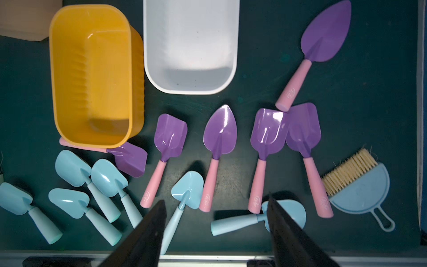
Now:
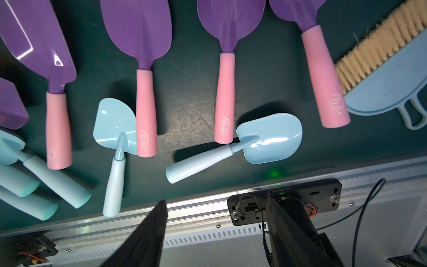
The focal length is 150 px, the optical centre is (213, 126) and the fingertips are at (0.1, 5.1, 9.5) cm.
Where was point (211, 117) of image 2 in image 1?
[246, 192]
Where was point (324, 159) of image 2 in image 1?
[324, 242]
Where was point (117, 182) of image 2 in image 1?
[174, 226]
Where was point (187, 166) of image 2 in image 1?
[225, 225]
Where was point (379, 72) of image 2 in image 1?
[351, 186]
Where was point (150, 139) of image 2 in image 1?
[210, 200]
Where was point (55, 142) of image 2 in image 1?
[151, 189]
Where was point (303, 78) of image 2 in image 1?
[305, 180]
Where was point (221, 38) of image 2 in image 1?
[260, 152]
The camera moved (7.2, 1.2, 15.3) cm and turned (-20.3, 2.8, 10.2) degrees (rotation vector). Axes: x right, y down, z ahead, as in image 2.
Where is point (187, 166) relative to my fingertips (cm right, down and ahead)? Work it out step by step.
Same point in image 1: (225, 225)
Lens distortion: small
Without the rotation = (225, 225) rotated by (20.3, -2.8, -10.2) degrees = (227, 159)
Parallax in x = 227 - 187 = 40 px
Pixels from centre = 227 - 213 = 14 px
Depth = (focal length * move right - pixels from centre * move ahead) / parallax = (150 * 7.2 - 14 * 15.3) / 40 = (1080 - 214.2) / 40 = 865.8 / 40 = 21.6 cm
Right of the camera ~ -3.8 cm
Down from the camera ~ 5.4 cm
From the fingertips = (right, down, depth) - fingertips = (-3.8, 5.4, 21.6) - (0.1, 5.1, 9.5) = (-3.9, 0.3, 12.1) cm
Is that point where the fingertips would close? no
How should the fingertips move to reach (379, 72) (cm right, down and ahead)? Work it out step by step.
Same point in image 1: (351, 186)
Lens distortion: small
Without the rotation = (351, 186) rotated by (20.3, -2.8, -10.2) degrees = (336, 107)
Parallax in x = 336 - 379 = -43 px
Pixels from centre = 336 - 213 = 123 px
Depth = (focal length * move right - pixels from centre * move ahead) / parallax = (150 * 7.2 - 123 * 15.3) / (-43) = (1080 - 1881.9) / (-43) = -801.9 / (-43) = 18.6 cm
Right of the camera ~ 20.7 cm
Down from the camera ~ -6.3 cm
From the fingertips = (right, down, depth) - fingertips = (20.7, -6.3, 18.6) - (0.1, 5.1, 9.5) = (20.6, -11.4, 9.1) cm
Is that point where the fingertips would close? no
